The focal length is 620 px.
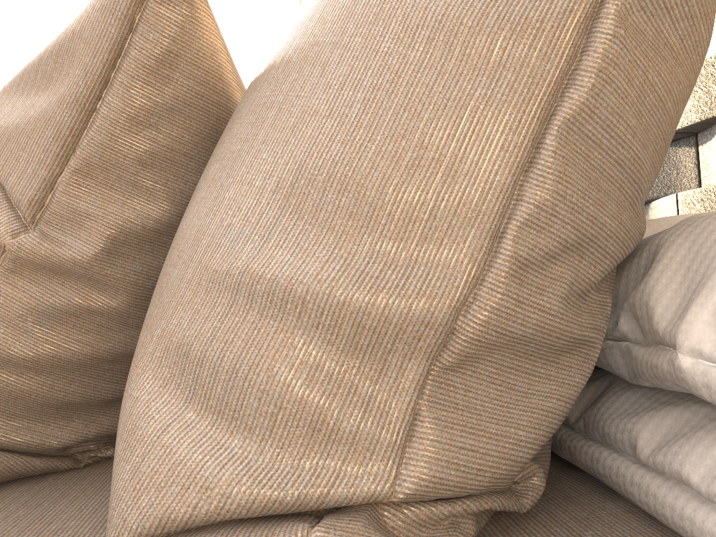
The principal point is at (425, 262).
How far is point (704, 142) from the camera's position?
3.33ft

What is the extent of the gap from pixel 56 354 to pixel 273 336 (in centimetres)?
29

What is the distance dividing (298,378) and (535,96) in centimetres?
18

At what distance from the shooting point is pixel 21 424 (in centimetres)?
50

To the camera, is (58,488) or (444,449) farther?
(58,488)

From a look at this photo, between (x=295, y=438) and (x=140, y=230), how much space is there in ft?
0.88

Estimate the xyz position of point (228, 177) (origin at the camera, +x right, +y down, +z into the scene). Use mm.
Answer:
(-112, -48, 349)

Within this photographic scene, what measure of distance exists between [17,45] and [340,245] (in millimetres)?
3290

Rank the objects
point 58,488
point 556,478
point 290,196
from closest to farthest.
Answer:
point 290,196 → point 556,478 → point 58,488

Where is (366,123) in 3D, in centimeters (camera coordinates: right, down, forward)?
(-3, -7, 31)

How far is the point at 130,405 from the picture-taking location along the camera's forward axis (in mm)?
312

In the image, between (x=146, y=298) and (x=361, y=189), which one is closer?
(x=361, y=189)

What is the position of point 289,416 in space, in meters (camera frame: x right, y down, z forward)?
(-0.06, 0.07, 0.29)

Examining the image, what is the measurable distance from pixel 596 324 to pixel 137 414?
0.82 feet

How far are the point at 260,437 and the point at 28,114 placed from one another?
0.34 meters

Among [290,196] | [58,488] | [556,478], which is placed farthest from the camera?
[58,488]

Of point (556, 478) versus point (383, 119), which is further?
point (556, 478)

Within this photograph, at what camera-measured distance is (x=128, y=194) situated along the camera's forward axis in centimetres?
47

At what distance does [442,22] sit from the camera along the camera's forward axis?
1.02ft

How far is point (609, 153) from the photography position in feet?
1.08

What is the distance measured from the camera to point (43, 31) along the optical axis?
2931 mm

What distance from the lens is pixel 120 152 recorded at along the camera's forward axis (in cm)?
45

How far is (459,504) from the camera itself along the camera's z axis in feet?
1.00
